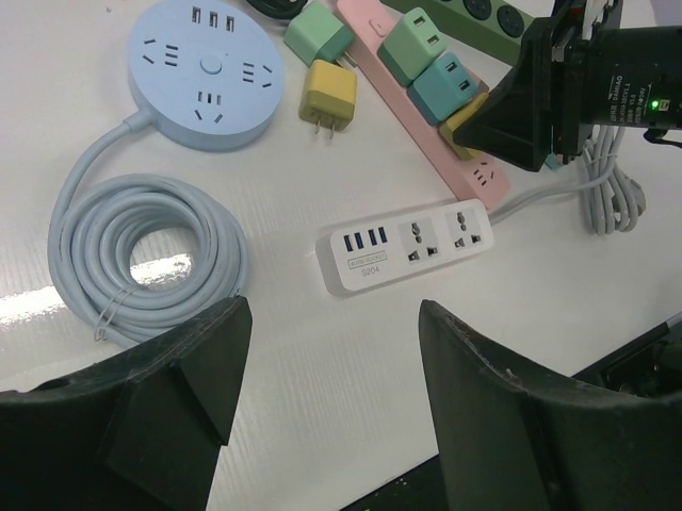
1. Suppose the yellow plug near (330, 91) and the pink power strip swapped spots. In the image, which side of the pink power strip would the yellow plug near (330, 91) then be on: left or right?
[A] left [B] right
[B] right
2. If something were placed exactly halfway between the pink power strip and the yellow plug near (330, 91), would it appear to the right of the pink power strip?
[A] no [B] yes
[A] no
